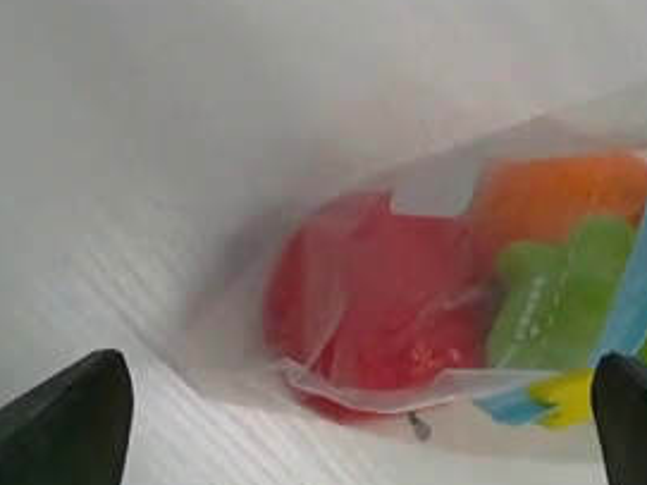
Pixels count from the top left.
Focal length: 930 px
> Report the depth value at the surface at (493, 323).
Approximately 0.26 m.
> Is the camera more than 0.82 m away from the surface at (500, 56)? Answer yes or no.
no
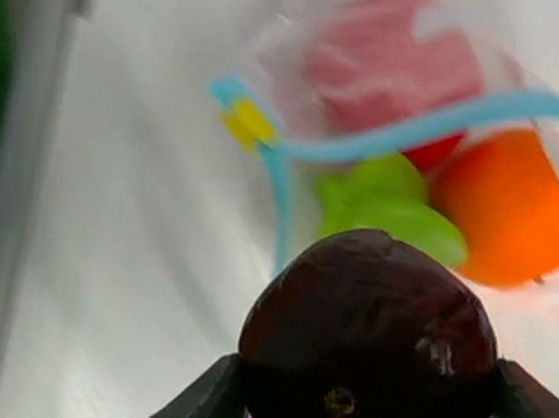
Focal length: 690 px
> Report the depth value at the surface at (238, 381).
Approximately 0.13 m.
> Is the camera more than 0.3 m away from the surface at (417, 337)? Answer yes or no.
no
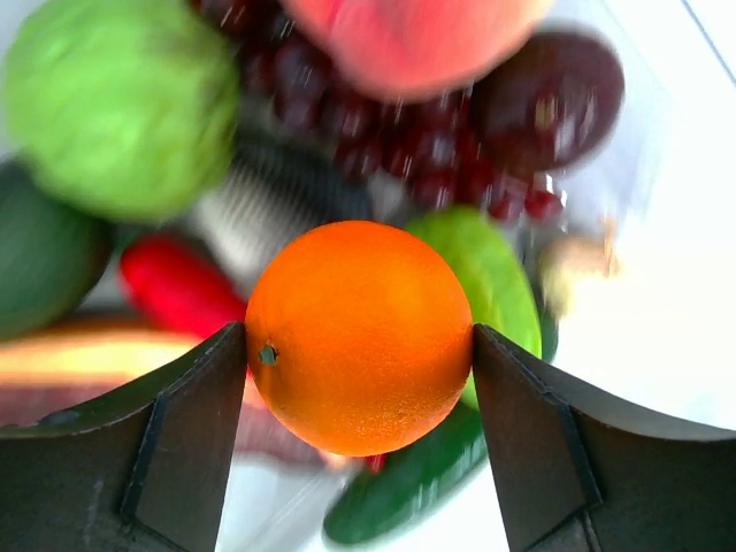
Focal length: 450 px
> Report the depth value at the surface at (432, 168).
Approximately 0.19 m.
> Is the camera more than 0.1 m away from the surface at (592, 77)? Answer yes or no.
yes
